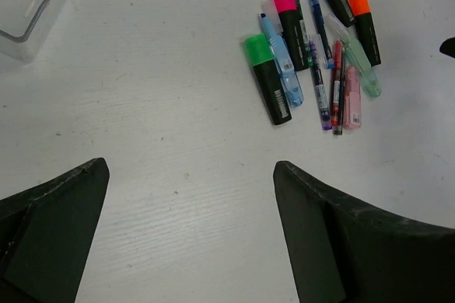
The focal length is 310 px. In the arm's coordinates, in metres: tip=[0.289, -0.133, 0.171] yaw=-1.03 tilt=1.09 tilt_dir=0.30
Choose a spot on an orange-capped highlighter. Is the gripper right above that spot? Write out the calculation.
Orange-capped highlighter: pixel (358, 1)
Where the gripper would land: (127, 173)
Offset right in the image ~ 0.298 m
Offset up in the image ~ 0.235 m
Image right, in the arm's axes = (cos(yaw), sin(yaw)) = (cos(-1.03), sin(-1.03)) = (0.515, -0.857)
Image up, in the arm's axes = (-sin(yaw), cos(yaw)) = (0.857, 0.515)
Move = offset right * image right + offset up * image up = 0.298 * (0.515, -0.857) + 0.235 * (0.857, 0.515) = (0.355, -0.134) m
New position = tip + move = (0.289, -0.133) + (0.355, -0.134) = (0.644, -0.267) m
Length of the move = sqrt(0.355**2 + (-0.134)**2) = 0.379 m
Lined up (within 0.02 m)? 0.379 >= 0.02, so no
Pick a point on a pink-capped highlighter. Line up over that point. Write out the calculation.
Pink-capped highlighter: pixel (351, 96)
Where the gripper would land: (127, 173)
Offset right in the image ~ 0.281 m
Offset up in the image ~ 0.101 m
Image right, in the arm's axes = (cos(yaw), sin(yaw)) = (cos(-1.03), sin(-1.03)) = (0.515, -0.857)
Image up, in the arm's axes = (-sin(yaw), cos(yaw)) = (0.857, 0.515)
Move = offset right * image right + offset up * image up = 0.281 * (0.515, -0.857) + 0.101 * (0.857, 0.515) = (0.231, -0.189) m
New position = tip + move = (0.289, -0.133) + (0.231, -0.189) = (0.520, -0.322) m
Length of the move = sqrt(0.231**2 + (-0.189)**2) = 0.298 m
Lined up already (within 0.02 m)? 0.298 >= 0.02, so no
